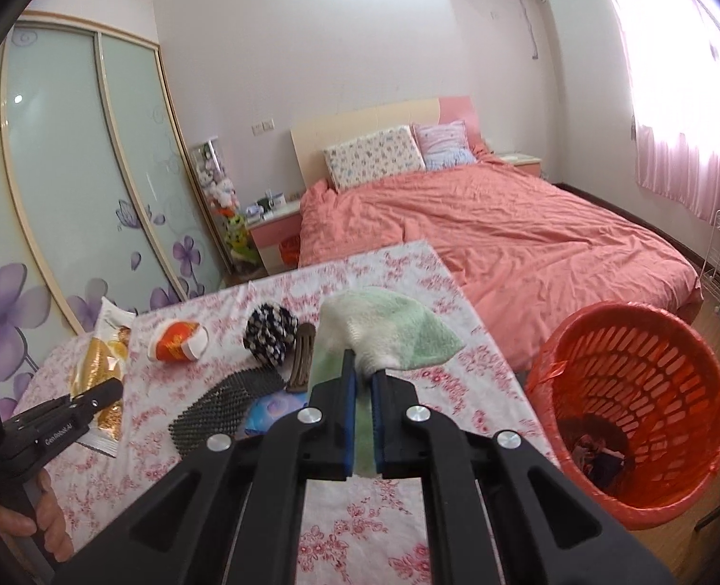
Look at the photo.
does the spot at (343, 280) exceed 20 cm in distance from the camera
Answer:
Yes
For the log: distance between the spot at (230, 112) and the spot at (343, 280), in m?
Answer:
2.177 m
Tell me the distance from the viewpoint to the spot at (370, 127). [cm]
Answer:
195.7 cm
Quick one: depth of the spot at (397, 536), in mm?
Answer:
149 mm
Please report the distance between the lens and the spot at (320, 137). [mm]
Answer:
1957 mm
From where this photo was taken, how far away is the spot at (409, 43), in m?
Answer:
1.684 m
